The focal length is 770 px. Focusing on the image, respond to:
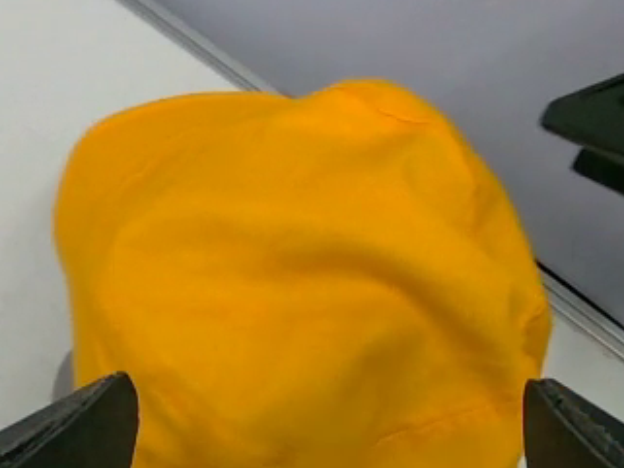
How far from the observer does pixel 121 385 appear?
0.141 meters

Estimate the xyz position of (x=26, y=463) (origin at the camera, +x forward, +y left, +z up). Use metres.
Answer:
(0.100, 0.037, -0.030)

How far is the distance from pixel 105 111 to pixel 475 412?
40.4 cm

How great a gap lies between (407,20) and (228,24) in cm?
17.1

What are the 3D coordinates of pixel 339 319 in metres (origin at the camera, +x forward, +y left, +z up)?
(0.245, -0.009, -0.028)

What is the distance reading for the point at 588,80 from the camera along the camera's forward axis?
1.705 feet

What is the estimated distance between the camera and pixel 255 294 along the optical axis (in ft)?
0.811

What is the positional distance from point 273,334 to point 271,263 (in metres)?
0.024

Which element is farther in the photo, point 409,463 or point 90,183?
point 90,183

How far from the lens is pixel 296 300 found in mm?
246

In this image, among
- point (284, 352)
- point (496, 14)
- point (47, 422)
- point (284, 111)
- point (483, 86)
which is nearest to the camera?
point (47, 422)

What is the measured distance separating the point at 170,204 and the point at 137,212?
1.1cm

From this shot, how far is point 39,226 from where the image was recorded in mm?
509

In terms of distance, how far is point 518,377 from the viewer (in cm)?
25.1

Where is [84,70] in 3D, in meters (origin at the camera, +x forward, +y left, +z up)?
(0.586, 0.167, 0.119)

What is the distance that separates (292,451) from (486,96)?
1.321 ft

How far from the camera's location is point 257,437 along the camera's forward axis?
23.5cm

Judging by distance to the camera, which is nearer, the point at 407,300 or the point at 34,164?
the point at 407,300

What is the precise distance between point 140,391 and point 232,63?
450 millimetres

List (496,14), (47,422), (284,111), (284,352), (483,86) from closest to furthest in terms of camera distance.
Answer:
(47,422) < (284,352) < (284,111) < (496,14) < (483,86)

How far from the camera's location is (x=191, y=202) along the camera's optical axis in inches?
10.24

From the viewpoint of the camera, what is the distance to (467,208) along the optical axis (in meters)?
0.255
